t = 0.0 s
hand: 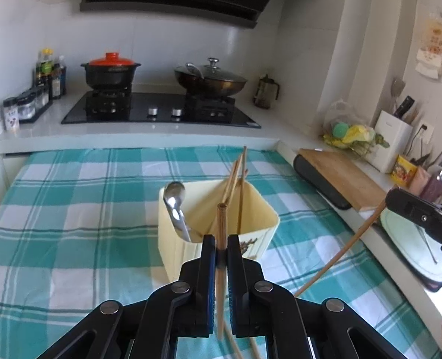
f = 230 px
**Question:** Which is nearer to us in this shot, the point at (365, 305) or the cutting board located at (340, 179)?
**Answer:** The point at (365, 305)

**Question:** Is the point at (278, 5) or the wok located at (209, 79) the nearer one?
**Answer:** The wok located at (209, 79)

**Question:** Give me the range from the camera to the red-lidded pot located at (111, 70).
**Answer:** 70.5 cm

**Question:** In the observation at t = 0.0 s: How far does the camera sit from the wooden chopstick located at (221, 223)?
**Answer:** 14.1 cm

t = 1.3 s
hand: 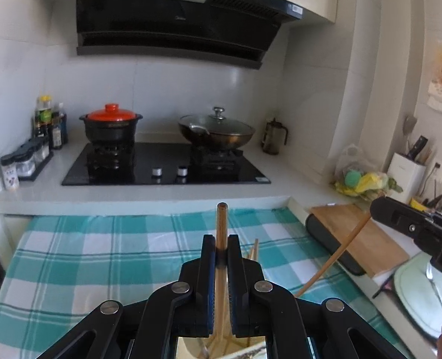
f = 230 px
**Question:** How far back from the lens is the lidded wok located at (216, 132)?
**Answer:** 79.8 cm

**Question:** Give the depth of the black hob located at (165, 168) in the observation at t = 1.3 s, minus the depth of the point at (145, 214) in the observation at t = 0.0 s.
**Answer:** 37.5 cm

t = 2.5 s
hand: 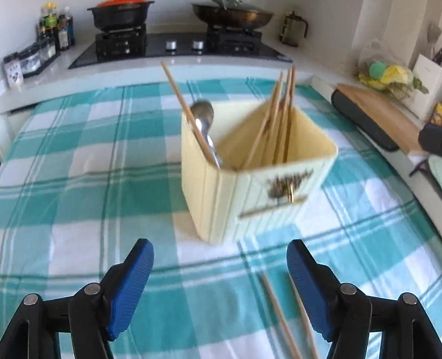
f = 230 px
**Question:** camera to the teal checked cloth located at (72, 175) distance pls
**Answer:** 32.6 cm

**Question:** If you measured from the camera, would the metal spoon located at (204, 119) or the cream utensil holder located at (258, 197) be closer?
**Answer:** The cream utensil holder

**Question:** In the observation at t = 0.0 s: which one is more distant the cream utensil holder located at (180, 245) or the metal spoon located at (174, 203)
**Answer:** The metal spoon

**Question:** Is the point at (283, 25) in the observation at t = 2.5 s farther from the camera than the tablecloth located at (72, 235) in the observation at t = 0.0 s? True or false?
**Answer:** True

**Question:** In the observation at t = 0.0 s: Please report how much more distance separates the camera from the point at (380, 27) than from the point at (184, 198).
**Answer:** 30.6 cm

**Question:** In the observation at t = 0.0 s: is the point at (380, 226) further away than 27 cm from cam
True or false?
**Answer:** True

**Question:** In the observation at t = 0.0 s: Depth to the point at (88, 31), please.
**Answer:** 81.4 cm

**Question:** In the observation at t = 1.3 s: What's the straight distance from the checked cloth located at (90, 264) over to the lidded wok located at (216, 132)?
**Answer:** 58.0 cm

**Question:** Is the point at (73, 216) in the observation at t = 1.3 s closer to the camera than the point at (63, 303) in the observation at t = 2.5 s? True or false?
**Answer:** False

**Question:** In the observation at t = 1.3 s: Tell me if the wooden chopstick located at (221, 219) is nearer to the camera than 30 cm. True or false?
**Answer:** True

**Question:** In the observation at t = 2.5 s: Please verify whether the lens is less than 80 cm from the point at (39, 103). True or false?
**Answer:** True

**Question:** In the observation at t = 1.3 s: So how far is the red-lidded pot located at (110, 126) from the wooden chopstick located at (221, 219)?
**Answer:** 72.5 cm

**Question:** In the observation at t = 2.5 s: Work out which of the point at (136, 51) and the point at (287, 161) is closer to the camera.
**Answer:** The point at (287, 161)

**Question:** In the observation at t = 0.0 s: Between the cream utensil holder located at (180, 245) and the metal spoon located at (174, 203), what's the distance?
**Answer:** 9.3 cm

